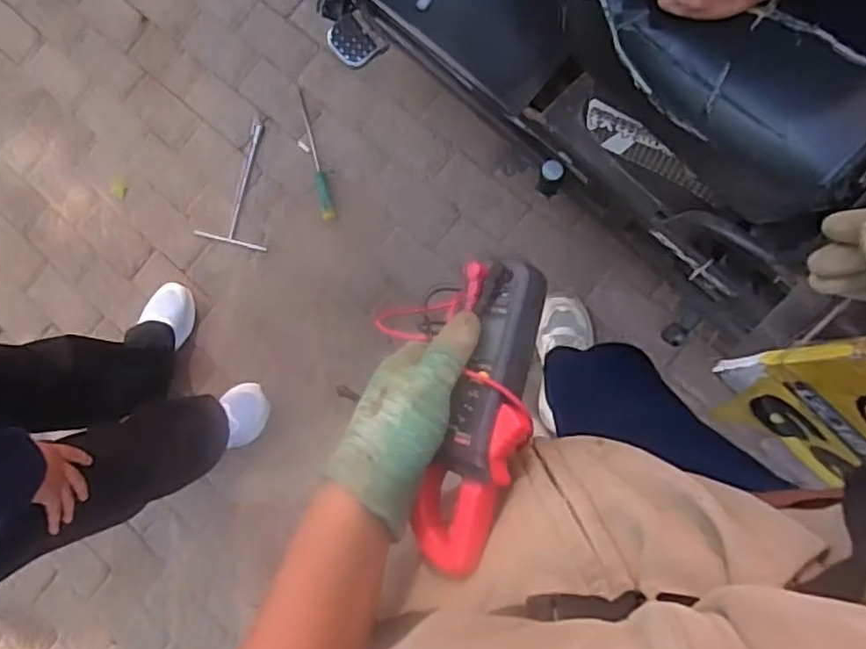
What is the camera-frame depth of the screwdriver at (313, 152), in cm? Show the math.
Edge pixels: (300, 85), (330, 220)
Physical span across the line of sight ≈ 32.5 cm
Span in pixels = √((330 − 300)² + (220 − 85)²) = 138 px
Focal length ≈ 660 px
Distance from the camera = focal length × physical span / span in pixels = 660 × 32.5 / 138 = 155.4 cm
